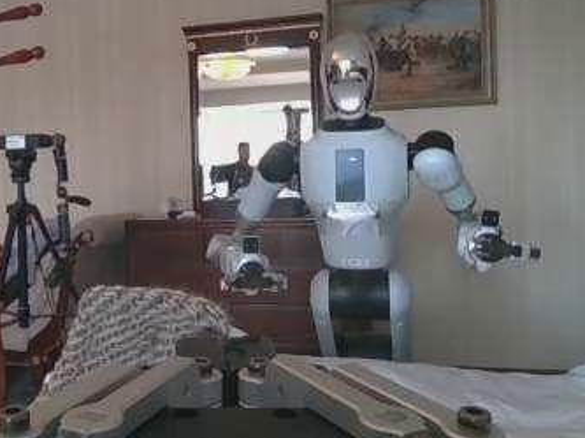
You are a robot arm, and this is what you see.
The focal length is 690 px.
Q1. Please report the distance between the lens and the spot at pixel (401,299). Roughly is fine.
A1. 6 feet

Q2. Please report the distance between the lens and the spot at pixel (157,55). Roughly is fine.
A2. 12 feet

Q3. Please report the distance between the lens and the spot at pixel (341,124). Roughly is fine.
A3. 6 feet

Q4. Please report the distance between the lens and the spot at pixel (106,167). Roughly is fine.
A4. 13 feet

